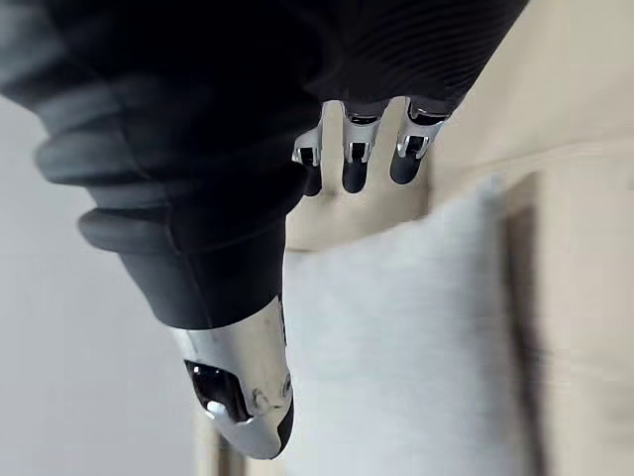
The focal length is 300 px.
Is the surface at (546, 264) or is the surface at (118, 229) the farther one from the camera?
The farther one is the surface at (546, 264).
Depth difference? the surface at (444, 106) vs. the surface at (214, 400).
2.2 cm.
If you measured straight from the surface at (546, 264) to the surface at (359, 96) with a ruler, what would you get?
Around 26.3 cm, point to point.
